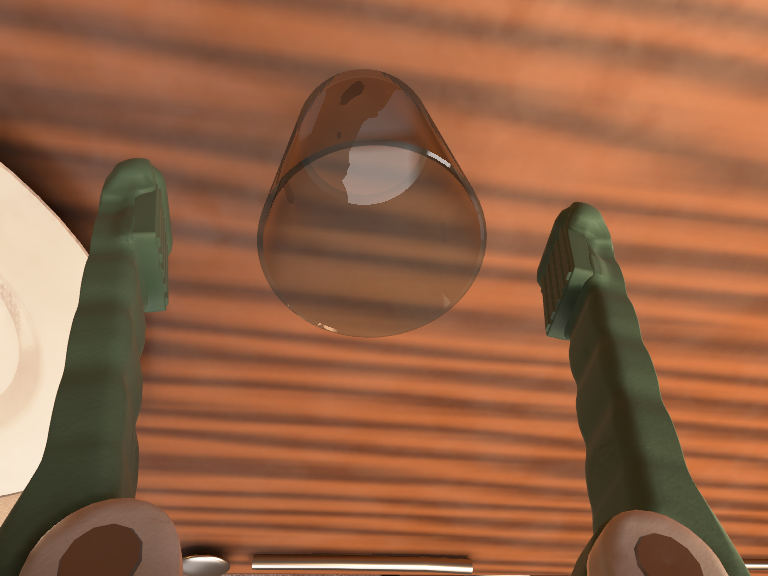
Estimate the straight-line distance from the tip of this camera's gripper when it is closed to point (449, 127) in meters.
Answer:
0.091

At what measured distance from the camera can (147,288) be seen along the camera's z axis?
13.8 cm

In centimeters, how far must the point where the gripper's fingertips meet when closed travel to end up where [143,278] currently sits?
7.2

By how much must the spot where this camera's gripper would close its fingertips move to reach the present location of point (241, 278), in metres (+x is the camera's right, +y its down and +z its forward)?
(-0.071, 0.016, 0.106)

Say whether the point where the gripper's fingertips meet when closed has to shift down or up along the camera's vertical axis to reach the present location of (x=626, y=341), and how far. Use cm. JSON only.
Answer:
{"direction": "down", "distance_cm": 3.4}

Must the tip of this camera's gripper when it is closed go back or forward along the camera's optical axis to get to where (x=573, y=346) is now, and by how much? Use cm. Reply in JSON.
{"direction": "back", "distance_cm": 3.3}

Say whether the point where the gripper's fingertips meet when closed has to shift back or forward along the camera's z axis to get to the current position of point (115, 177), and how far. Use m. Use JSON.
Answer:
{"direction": "back", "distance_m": 0.029}

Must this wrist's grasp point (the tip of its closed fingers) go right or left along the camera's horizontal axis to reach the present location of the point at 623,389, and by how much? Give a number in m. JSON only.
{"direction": "right", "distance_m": 0.056}

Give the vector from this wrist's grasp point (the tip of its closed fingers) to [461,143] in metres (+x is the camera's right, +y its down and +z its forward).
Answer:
(0.043, -0.047, 0.069)

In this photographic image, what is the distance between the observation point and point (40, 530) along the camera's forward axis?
0.069m

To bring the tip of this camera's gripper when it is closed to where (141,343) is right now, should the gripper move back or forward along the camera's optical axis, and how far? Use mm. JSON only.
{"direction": "back", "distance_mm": 52}

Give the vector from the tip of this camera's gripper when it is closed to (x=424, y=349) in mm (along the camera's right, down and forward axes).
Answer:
(31, 59, 144)

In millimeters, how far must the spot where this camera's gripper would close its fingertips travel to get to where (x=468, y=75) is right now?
98

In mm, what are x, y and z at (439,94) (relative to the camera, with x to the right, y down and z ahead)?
(25, -86, 231)

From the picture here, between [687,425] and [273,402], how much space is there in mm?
297

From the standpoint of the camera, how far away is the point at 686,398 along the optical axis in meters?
0.360

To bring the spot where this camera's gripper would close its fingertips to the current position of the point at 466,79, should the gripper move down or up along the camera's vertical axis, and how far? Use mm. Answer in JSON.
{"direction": "up", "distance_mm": 70}

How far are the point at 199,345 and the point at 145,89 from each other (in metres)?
0.146

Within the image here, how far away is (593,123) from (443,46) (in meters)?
0.081

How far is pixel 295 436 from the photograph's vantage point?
1.176 feet
